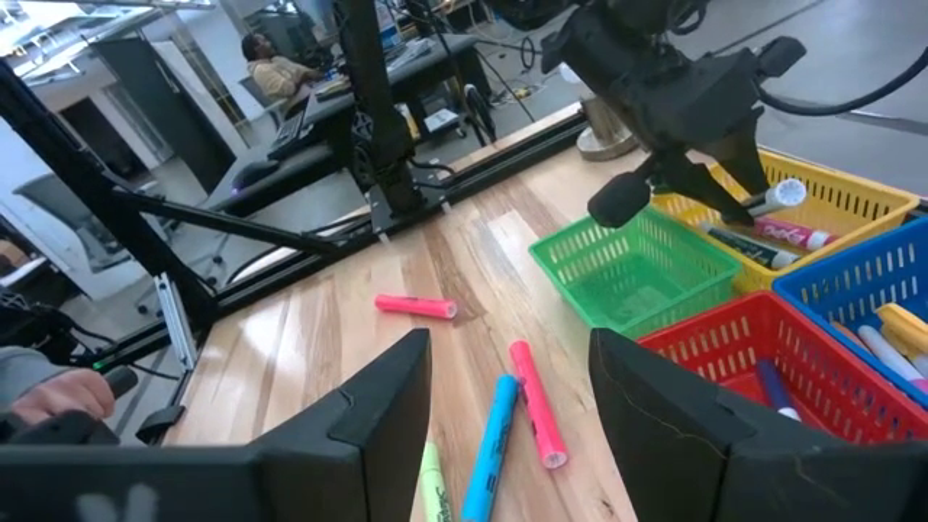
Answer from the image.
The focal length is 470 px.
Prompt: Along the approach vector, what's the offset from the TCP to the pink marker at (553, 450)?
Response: 15.5 cm

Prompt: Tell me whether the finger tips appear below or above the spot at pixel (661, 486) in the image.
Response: above

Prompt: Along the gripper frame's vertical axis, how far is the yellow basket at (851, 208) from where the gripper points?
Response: down: 2.9 cm

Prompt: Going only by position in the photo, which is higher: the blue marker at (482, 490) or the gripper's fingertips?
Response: the gripper's fingertips

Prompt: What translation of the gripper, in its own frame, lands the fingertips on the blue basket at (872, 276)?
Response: right: 25.1 cm, down: 5.8 cm and forward: 18.3 cm

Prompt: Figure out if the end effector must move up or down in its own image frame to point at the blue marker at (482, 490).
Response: down

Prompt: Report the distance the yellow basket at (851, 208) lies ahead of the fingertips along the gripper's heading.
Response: 25.0 cm

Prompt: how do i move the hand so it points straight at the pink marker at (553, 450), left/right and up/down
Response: right: 4.8 cm and down: 17.3 cm

